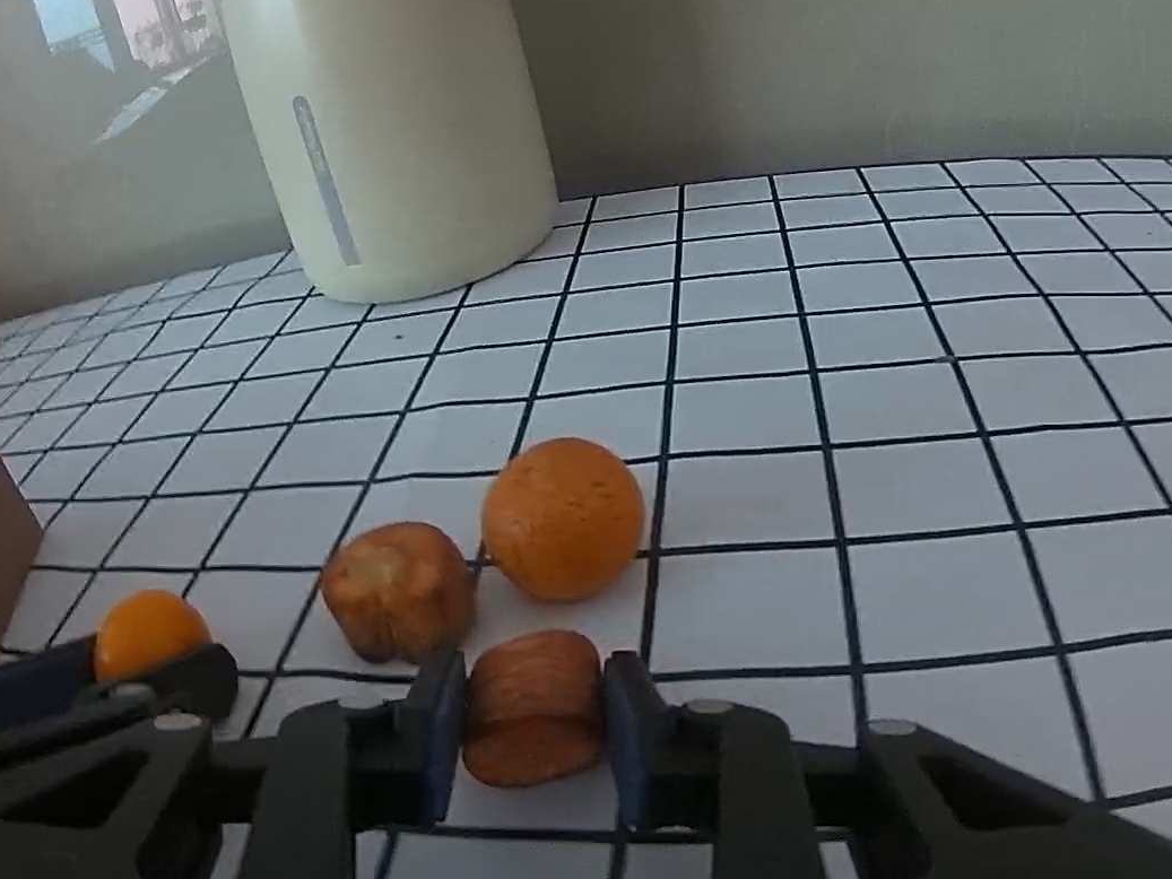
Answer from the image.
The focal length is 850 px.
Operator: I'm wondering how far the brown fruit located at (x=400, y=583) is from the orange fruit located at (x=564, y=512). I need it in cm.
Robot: My estimate is 4.1cm.
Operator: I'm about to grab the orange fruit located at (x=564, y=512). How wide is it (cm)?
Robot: Around 3.7cm, I'd say.
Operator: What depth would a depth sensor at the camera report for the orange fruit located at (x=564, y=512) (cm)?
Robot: About 18.8cm.
